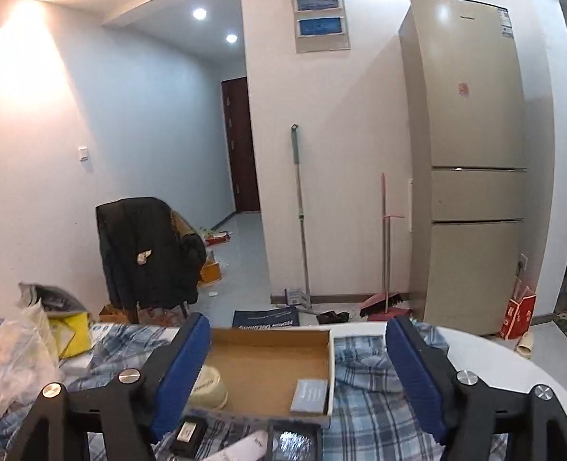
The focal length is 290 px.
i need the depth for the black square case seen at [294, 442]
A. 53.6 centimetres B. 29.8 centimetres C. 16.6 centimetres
B

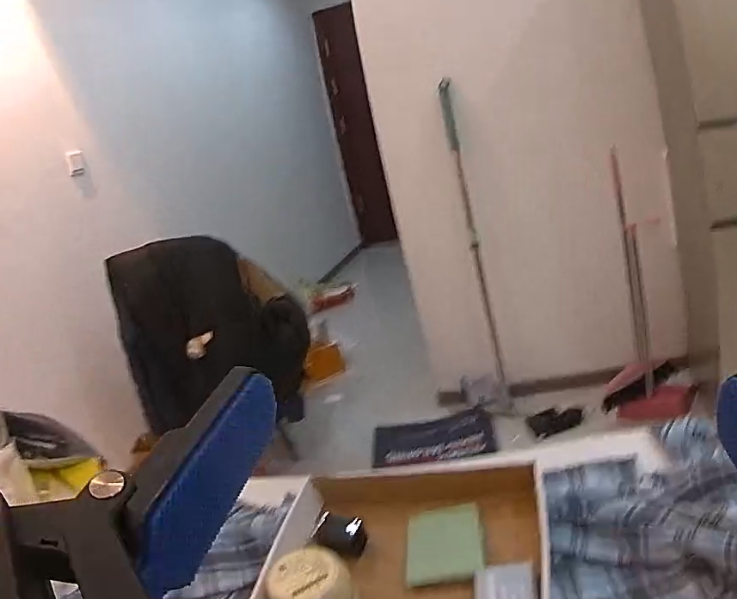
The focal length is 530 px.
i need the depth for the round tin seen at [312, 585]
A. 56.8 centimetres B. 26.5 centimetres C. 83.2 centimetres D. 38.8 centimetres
D

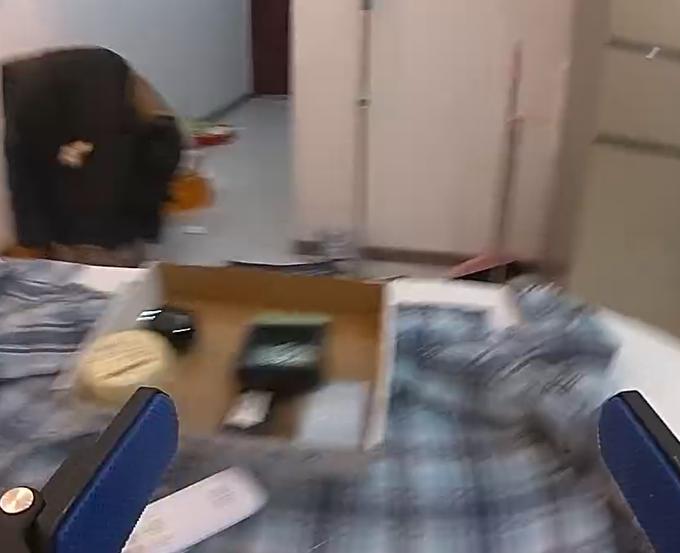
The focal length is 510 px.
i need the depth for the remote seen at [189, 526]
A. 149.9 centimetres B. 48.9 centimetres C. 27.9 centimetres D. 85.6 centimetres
C

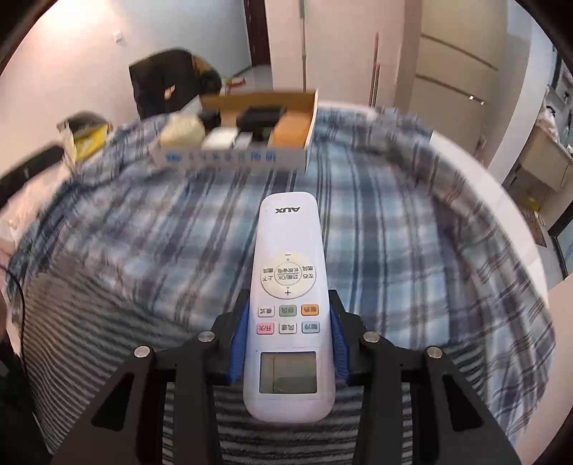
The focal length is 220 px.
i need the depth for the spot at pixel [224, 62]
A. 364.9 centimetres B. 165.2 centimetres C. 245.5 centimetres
C

